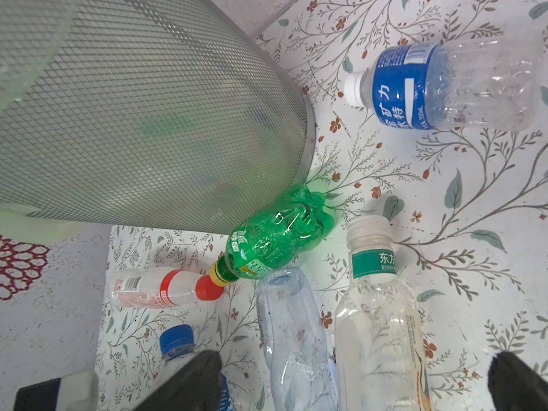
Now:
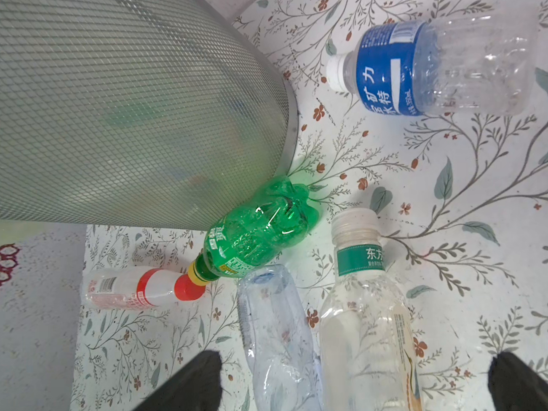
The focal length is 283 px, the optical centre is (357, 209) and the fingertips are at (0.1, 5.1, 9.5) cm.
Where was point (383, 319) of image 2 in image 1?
[395, 321]
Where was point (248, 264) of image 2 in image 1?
[267, 267]
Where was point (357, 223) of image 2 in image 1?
[371, 229]
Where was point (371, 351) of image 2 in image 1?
[383, 352]
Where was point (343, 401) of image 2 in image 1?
[355, 399]
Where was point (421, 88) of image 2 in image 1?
[433, 105]
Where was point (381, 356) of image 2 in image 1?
[392, 356]
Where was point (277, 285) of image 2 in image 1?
[293, 287]
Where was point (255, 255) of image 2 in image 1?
[273, 258]
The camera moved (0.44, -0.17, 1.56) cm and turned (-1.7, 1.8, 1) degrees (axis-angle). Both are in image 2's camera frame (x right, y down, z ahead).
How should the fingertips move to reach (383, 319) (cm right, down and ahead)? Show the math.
Match in image 1: (395, 321)
Lens distortion: small
Corrected for the turn = (395, 321) rotated by (1.7, -1.8, -1) degrees = (387, 310)
Parallax in y = 310 - 319 = -9 px, too small to triangulate
Estimated depth: about 19.1 cm
Right of the camera: about 1.8 cm
Down from the camera: about 6.9 cm
From the fingertips = (right, down, depth) - fingertips = (1.8, 6.9, 19.1) - (0.1, 5.1, 9.5) = (1.7, 1.8, 9.6) cm
Would the fingertips close on that exact spot? no
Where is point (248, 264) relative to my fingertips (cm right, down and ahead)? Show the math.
Match in image 1: (267, 267)
Lens distortion: small, but non-square pixels can throw off triangulation
Estimated depth: about 27.6 cm
Right of the camera: about -10.6 cm
Down from the camera: about 5.1 cm
From the fingertips = (right, down, depth) - fingertips = (-10.6, 5.1, 27.6) - (0.1, 5.1, 9.5) = (-10.7, 0.0, 18.1) cm
Would the fingertips close on that exact spot? no
